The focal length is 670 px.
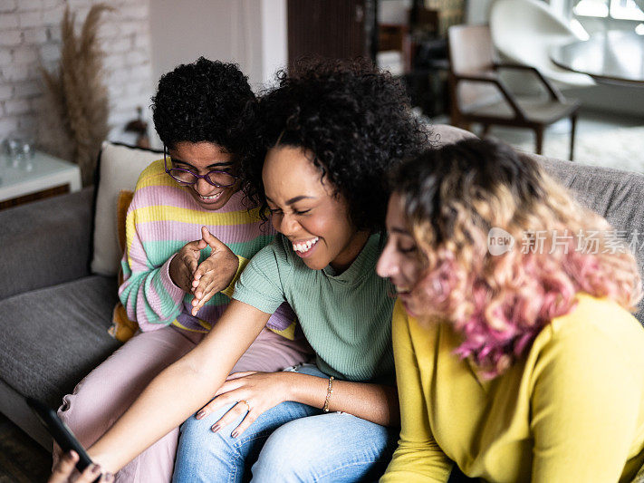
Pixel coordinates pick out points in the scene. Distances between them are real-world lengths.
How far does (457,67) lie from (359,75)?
2.98 m

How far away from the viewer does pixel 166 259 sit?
5.35 feet

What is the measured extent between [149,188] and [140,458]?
65cm

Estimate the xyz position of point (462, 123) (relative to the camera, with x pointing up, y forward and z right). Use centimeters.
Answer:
(71, 406, 85)

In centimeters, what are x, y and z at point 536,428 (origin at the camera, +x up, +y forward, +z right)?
(-26, 93, 30)

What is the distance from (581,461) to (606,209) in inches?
25.8

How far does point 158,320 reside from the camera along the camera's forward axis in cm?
162

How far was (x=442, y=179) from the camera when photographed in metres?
0.90

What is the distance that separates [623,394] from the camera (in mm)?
873

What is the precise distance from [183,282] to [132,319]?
0.28 m

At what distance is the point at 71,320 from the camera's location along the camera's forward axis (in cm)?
186

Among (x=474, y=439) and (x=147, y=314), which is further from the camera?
(x=147, y=314)

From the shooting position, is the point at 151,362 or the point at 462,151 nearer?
the point at 462,151

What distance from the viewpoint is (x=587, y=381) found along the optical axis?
869 millimetres

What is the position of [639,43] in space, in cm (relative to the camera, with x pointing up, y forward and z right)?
(112, 376, 179)

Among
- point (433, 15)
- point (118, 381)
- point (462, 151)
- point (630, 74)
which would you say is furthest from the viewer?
point (433, 15)

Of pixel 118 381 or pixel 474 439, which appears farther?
pixel 118 381

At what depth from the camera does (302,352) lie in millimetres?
1576

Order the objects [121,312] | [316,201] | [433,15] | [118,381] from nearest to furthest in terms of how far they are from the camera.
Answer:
[316,201] → [118,381] → [121,312] → [433,15]

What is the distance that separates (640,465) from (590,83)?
3.94 m

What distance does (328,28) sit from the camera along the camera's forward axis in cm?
355

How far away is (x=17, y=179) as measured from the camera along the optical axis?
2.64 metres

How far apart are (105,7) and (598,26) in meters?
3.99
